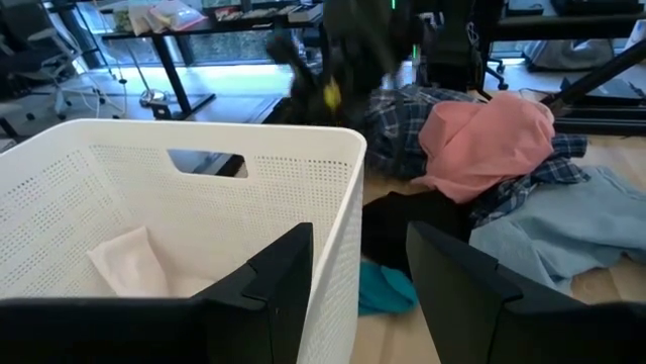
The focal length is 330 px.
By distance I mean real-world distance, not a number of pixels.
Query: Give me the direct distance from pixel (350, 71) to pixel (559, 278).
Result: 0.302 m
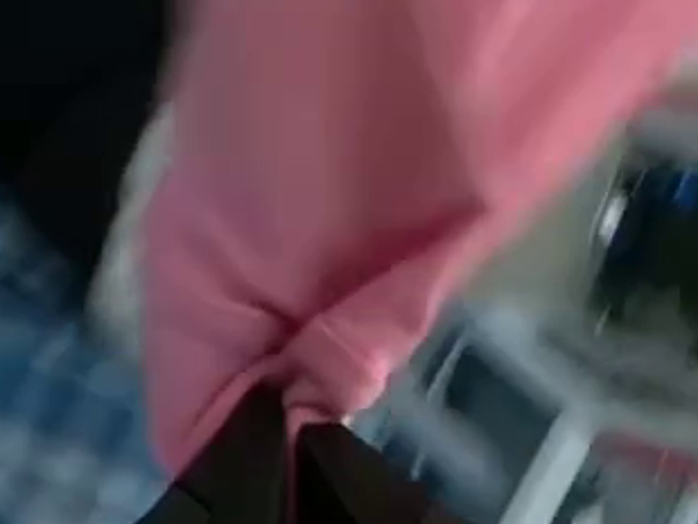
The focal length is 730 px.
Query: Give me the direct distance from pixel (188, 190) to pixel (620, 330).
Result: 3.132 m
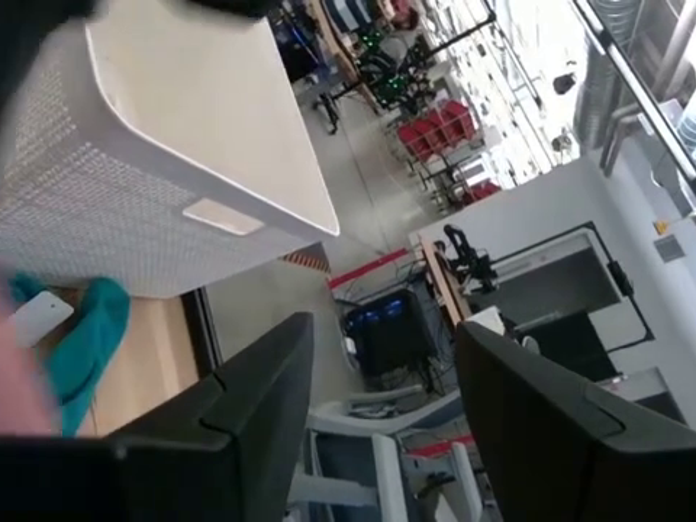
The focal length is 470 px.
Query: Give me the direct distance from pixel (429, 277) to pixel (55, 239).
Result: 3.059 m
